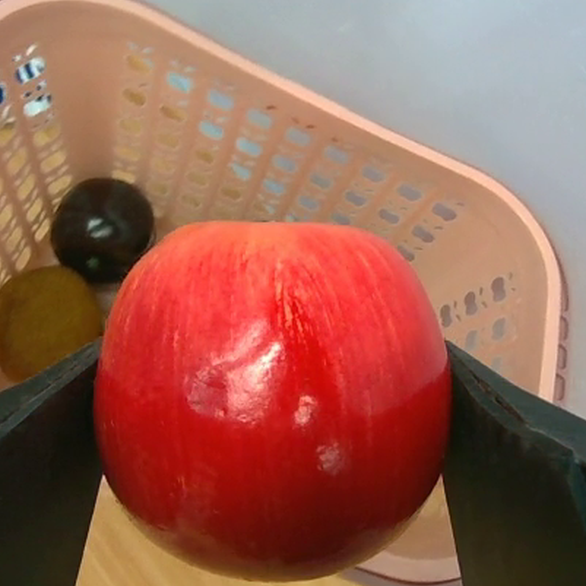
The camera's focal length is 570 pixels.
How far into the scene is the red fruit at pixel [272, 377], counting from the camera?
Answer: Roughly 94 mm
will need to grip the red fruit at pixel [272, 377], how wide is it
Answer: Roughly 70 mm
